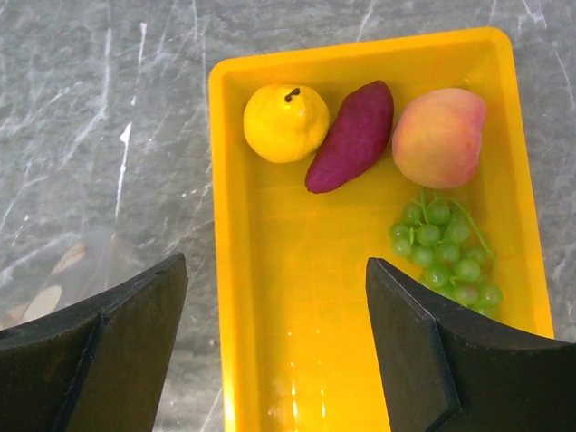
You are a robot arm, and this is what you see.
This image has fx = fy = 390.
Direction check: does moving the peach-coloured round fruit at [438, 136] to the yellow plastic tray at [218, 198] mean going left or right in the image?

left

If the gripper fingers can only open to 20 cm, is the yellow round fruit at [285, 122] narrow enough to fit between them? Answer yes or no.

yes

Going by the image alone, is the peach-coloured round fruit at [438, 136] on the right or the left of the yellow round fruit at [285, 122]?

right

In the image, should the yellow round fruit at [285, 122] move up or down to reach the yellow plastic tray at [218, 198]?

down

